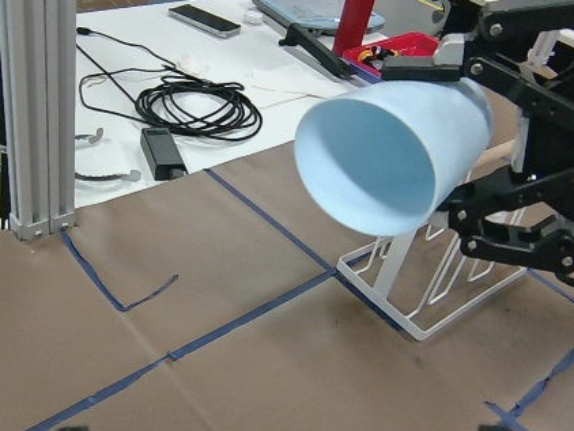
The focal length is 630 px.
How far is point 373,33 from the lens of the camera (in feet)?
4.581

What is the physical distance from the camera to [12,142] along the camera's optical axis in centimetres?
57.0

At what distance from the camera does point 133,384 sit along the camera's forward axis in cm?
54.4

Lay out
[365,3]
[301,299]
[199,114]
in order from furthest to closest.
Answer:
[365,3] → [199,114] → [301,299]

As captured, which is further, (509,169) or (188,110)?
(188,110)

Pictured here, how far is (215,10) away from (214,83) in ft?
1.213

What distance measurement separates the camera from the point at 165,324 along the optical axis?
0.603 m

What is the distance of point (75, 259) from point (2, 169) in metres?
0.116

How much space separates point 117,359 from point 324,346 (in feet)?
0.663

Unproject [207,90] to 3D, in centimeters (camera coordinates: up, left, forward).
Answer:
(21.8, 13.9, 109.2)

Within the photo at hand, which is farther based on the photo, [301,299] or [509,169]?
[301,299]

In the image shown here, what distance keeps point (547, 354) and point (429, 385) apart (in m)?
0.159

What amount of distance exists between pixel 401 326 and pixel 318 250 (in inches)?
5.12

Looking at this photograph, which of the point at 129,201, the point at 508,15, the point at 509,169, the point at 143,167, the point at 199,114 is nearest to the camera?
the point at 508,15

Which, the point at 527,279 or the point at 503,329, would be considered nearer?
the point at 503,329

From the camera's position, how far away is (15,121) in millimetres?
555

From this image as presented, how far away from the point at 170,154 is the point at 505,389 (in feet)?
1.674

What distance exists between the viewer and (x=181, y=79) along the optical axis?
3.654ft

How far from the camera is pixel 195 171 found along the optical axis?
0.807m

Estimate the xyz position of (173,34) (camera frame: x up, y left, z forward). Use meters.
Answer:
(0.371, 0.232, 1.277)

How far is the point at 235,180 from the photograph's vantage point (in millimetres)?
810

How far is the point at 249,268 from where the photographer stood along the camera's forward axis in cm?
69.1

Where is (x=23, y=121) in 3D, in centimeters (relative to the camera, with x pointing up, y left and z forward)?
(8.6, 24.1, 56.1)
